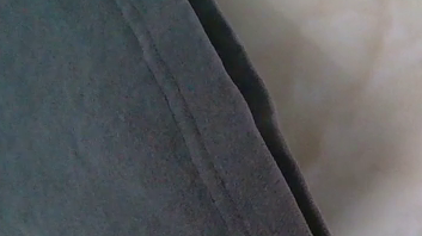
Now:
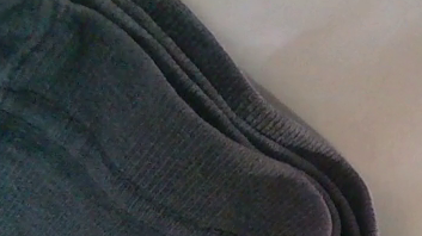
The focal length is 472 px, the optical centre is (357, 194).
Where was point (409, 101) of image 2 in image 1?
out of view
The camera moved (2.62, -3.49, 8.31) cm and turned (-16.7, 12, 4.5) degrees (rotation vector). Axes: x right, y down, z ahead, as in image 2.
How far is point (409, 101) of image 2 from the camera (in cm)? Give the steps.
Same point in image 1: out of view, so can't triangulate
Depth by eye ≈ 7.5 cm
